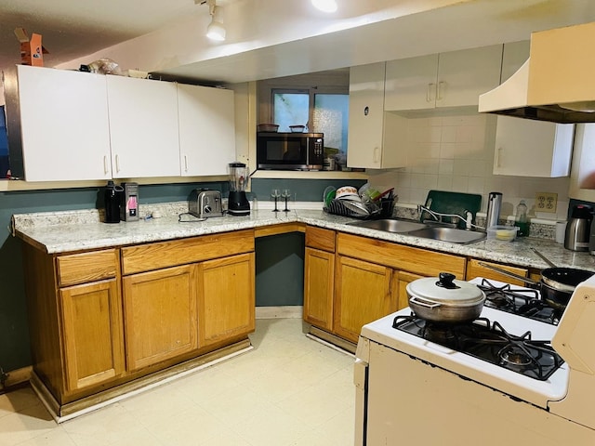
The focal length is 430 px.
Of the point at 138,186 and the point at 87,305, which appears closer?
the point at 87,305

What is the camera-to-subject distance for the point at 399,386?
4.00 ft

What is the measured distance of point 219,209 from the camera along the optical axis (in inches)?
124

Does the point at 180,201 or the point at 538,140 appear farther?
the point at 180,201

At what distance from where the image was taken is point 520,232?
106 inches

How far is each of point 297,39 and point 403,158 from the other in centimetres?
147

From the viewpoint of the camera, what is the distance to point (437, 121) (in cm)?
314

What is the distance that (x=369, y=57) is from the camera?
249cm

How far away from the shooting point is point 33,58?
96.3 inches

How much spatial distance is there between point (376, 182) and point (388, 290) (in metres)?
1.15

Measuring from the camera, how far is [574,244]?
2.31m

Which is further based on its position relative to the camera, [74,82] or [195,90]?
[195,90]

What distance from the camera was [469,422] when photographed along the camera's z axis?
3.53 feet

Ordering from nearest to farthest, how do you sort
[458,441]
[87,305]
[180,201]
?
[458,441] → [87,305] → [180,201]

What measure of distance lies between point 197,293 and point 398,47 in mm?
1863

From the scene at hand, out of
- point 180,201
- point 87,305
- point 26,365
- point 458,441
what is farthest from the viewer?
point 180,201

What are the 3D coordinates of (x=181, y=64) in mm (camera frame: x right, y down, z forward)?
(-748, -1024, 2766)

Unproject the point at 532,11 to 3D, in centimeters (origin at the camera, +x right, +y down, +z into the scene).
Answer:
(92, -83, 168)

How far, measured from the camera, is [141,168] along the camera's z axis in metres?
2.86

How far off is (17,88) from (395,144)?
2426 millimetres

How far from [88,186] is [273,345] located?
5.57 feet

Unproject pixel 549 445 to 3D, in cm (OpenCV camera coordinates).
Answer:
(57, 50, 96)

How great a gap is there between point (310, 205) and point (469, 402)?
8.54 ft
